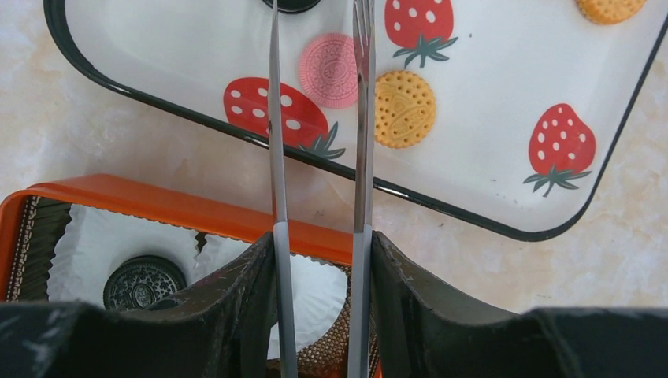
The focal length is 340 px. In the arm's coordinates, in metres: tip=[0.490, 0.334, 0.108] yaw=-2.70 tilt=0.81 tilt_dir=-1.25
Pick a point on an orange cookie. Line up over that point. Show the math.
Orange cookie: pixel (404, 94)
Going straight down, the gripper lands at: (312, 213)
Gap right in the picture ~ 0.056 m
Gap up in the picture ~ 0.076 m
Picture right, in the arm's axes = (cos(yaw), sin(yaw)) = (cos(-2.70), sin(-2.70)) = (-0.904, -0.427)
Picture up, in the arm's axes = (-sin(yaw), cos(yaw)) = (0.427, -0.904)
Move = gap right * picture right + gap up * picture up = 0.056 * (-0.904, -0.427) + 0.076 * (0.427, -0.904) = (-0.018, -0.093) m
New position = tip + move = (0.490, 0.334) + (-0.018, -0.093) = (0.472, 0.241) m
Distance to move = sqrt((-0.018)**2 + (-0.093)**2) = 0.095 m
Already lined up (within 0.02 m)? 0.095 >= 0.02, so no
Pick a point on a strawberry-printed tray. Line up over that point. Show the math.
Strawberry-printed tray: pixel (534, 72)
Going straight down, the gripper lands at: (312, 213)
Gap right in the picture ~ 0.152 m
Gap up in the picture ~ 0.096 m
Picture right, in the arm's axes = (cos(yaw), sin(yaw)) = (cos(-2.70), sin(-2.70)) = (-0.904, -0.427)
Picture up, in the arm's axes = (-sin(yaw), cos(yaw)) = (0.427, -0.904)
Move = gap right * picture right + gap up * picture up = 0.152 * (-0.904, -0.427) + 0.096 * (0.427, -0.904) = (-0.096, -0.152) m
New position = tip + move = (0.490, 0.334) + (-0.096, -0.152) = (0.394, 0.182) m
Distance to move = sqrt((-0.096)**2 + (-0.152)**2) = 0.180 m
Already lined up (within 0.02 m)? 0.180 >= 0.02, so no
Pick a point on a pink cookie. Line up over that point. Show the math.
Pink cookie: pixel (328, 68)
Going straight down, the gripper lands at: (312, 213)
Gap right in the picture ~ 0.008 m
Gap up in the picture ~ 0.092 m
Picture right, in the arm's axes = (cos(yaw), sin(yaw)) = (cos(-2.70), sin(-2.70)) = (-0.904, -0.427)
Picture up, in the arm's axes = (-sin(yaw), cos(yaw)) = (0.427, -0.904)
Move = gap right * picture right + gap up * picture up = 0.008 * (-0.904, -0.427) + 0.092 * (0.427, -0.904) = (0.032, -0.087) m
New position = tip + move = (0.490, 0.334) + (0.032, -0.087) = (0.522, 0.247) m
Distance to move = sqrt(0.032**2 + (-0.087)**2) = 0.093 m
Already lined up (within 0.02 m)? 0.093 >= 0.02, so no
